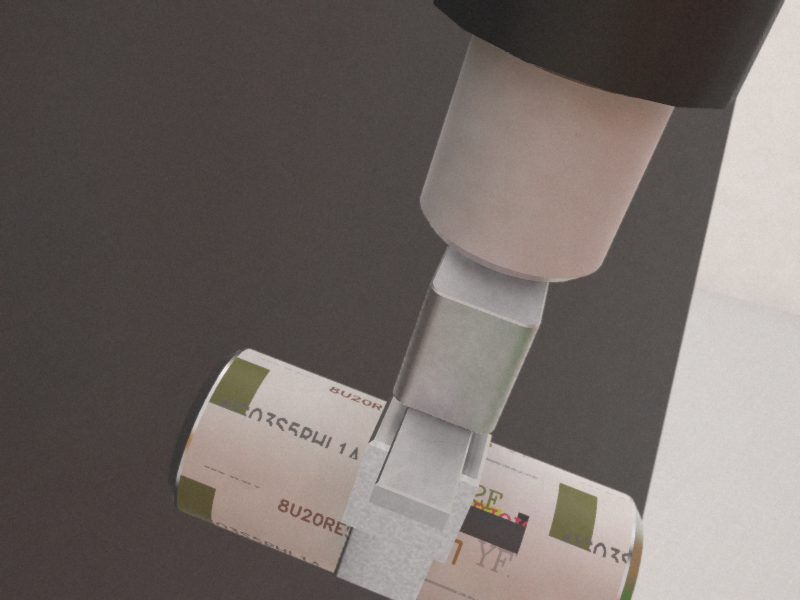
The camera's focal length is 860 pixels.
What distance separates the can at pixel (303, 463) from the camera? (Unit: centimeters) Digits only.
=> 23.8
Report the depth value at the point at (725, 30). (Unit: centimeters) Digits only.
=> 15.6
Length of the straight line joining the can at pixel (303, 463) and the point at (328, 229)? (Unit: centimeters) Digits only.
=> 17.8
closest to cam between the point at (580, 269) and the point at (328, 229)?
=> point at (580, 269)
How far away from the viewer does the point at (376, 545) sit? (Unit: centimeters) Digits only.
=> 22.1
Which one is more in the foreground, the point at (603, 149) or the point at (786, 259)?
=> point at (603, 149)
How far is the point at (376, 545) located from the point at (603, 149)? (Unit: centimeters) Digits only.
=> 11.5
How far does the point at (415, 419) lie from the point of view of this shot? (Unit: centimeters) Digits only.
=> 19.3
